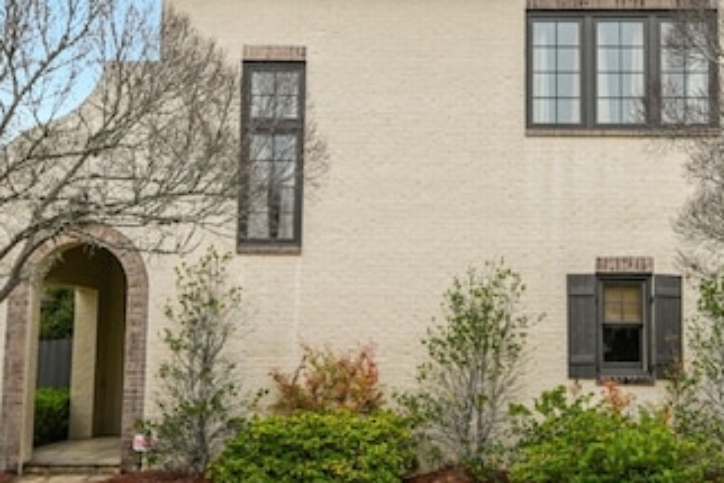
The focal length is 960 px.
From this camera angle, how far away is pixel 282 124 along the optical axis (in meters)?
12.4

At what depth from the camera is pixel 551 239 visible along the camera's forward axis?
12219 mm

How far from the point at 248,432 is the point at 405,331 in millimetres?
2375

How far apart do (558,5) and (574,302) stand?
13.0ft

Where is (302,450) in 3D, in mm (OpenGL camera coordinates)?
(-658, -2362, -10960)

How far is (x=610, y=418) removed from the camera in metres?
11.0

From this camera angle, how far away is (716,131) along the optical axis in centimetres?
859

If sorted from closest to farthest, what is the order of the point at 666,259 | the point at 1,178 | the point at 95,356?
the point at 1,178, the point at 666,259, the point at 95,356

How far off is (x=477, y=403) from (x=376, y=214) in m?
2.76

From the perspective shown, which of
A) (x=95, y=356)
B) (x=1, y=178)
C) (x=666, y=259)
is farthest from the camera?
(x=95, y=356)

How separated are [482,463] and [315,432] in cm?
205

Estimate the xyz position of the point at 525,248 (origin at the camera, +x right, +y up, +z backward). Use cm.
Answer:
(211, -9, -1224)

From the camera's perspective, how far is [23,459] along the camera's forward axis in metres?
12.7

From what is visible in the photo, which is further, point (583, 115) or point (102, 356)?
point (102, 356)

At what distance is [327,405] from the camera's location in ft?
38.8

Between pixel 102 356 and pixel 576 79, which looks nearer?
pixel 576 79

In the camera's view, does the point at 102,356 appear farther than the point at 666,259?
Yes

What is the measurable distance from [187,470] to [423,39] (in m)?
6.29

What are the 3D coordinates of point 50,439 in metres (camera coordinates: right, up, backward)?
(-4.98, -3.19, -16.00)

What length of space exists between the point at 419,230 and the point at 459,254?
62 cm

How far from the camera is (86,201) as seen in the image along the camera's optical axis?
725 cm

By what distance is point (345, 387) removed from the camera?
11916mm

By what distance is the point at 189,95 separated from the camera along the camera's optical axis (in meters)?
8.03
